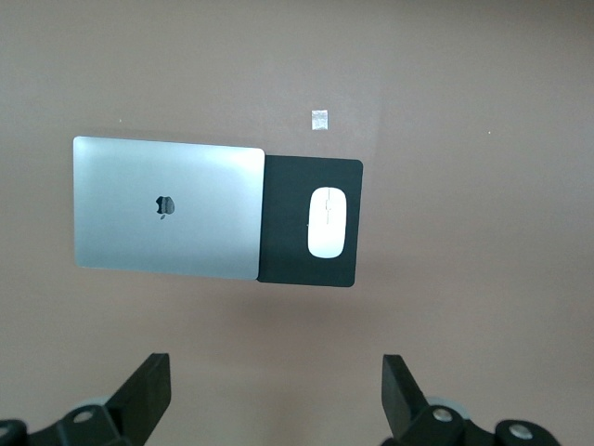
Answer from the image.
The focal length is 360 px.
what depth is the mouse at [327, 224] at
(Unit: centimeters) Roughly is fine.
58 centimeters
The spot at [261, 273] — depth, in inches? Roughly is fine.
23 inches
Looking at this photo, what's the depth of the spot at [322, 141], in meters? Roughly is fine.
0.56 meters
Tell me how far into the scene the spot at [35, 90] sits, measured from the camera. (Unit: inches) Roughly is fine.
22 inches
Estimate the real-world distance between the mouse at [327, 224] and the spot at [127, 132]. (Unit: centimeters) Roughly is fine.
35 centimeters
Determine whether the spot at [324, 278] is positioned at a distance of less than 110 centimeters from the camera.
yes
